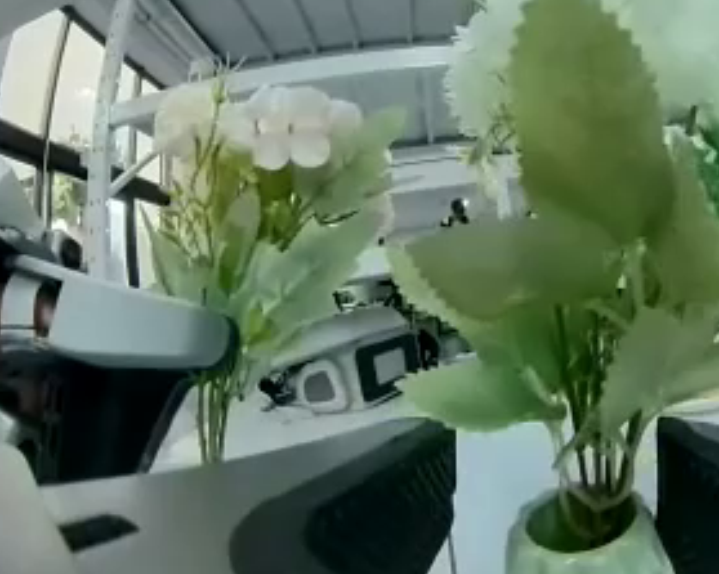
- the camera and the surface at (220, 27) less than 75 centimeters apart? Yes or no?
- No
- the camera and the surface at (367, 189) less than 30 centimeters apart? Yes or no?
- Yes
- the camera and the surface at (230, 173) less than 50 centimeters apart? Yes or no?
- Yes
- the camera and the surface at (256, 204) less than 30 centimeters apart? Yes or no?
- Yes
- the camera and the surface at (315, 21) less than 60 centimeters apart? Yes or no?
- No
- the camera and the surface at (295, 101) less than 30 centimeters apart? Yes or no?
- Yes
